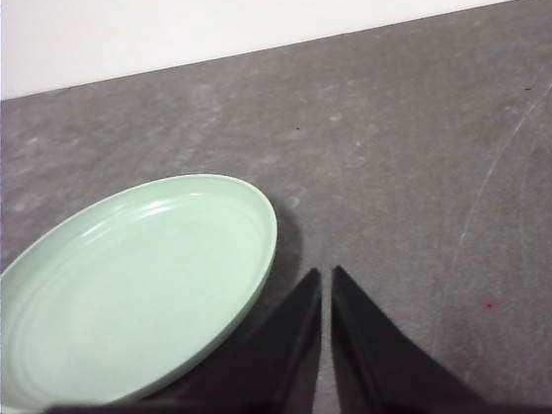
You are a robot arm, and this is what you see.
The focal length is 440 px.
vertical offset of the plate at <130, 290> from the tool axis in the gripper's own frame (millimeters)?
The gripper should go 114 mm down.
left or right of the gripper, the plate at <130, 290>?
I'd say left.
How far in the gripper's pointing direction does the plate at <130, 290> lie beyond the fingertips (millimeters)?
I'd say 156 mm.
